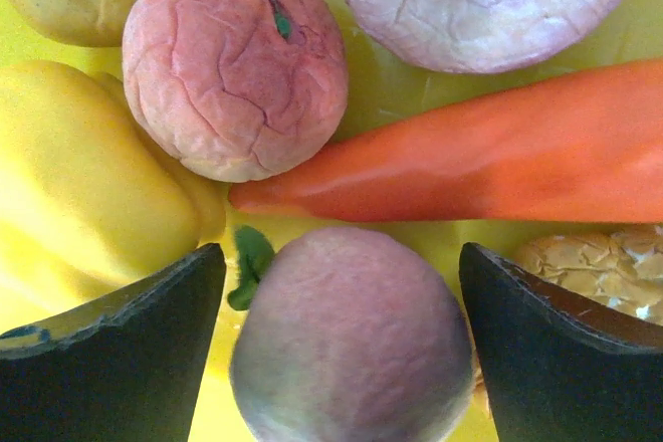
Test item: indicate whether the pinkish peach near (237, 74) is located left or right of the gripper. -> Left, judging by the image.
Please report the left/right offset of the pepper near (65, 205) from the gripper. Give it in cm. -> 7.6 cm left or so.
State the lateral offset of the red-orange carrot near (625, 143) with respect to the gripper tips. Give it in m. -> That's 0.068 m right.
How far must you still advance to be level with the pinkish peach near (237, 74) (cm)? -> 0.8 cm ahead.
